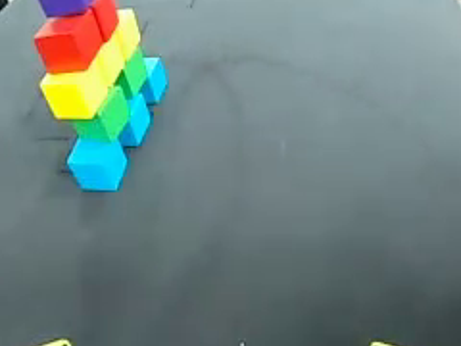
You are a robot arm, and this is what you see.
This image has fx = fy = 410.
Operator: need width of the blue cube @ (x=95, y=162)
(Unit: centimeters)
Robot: 4.3 cm.
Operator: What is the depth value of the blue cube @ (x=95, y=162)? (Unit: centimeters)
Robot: 27.0 cm.
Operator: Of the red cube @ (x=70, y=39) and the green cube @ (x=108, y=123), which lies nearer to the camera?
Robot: The red cube.
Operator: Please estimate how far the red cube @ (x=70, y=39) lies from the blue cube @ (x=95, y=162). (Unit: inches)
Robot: 3.5 in.
